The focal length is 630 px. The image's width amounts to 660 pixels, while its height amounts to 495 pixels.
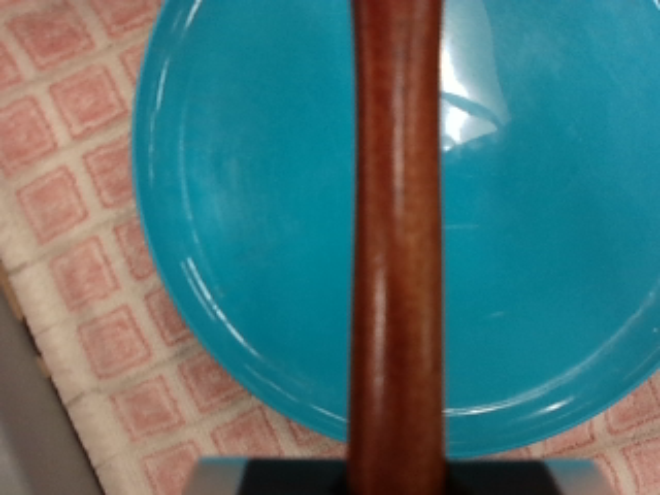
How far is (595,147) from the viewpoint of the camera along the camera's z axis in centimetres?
18.6

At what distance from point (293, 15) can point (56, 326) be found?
0.370ft

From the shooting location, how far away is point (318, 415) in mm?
182

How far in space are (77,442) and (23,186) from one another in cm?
7.6

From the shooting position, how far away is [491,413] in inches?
7.34

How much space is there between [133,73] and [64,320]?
0.075 m

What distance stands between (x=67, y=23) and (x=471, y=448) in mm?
169

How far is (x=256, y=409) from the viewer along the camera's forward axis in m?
0.192

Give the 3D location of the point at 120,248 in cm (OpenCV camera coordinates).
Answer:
(-6.4, 0.1, 18.6)

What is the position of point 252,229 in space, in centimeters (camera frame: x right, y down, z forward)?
(-2.6, -0.5, 18.3)

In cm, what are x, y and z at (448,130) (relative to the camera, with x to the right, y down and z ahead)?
(3.2, -3.4, 18.4)

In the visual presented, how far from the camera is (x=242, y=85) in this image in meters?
0.181

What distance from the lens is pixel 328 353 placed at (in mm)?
185

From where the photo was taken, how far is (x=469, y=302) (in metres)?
0.187

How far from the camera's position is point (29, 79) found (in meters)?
0.183

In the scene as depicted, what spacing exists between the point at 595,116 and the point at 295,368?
0.114 meters

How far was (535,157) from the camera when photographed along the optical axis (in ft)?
0.610

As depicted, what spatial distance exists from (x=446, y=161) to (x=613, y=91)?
5.3cm
